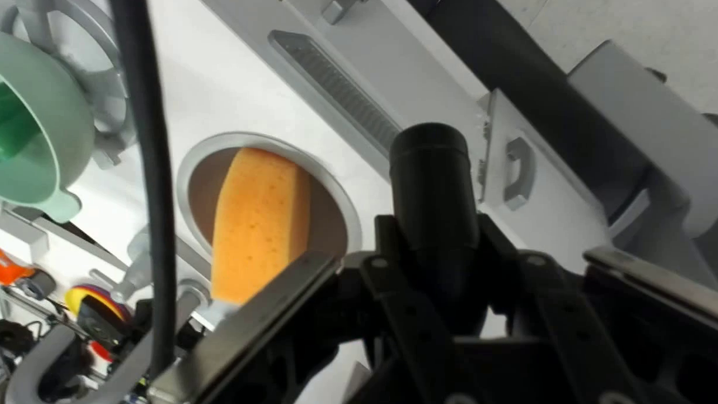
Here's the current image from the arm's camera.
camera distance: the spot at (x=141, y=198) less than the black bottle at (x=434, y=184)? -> no
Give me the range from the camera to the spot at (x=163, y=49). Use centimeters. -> around 28.9 cm
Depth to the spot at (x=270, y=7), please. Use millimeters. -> around 307 mm
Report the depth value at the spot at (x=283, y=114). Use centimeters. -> around 28.9 cm
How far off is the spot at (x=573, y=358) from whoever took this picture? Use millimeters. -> around 80 mm
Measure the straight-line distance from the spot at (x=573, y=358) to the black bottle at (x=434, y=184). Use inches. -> around 3.1 in
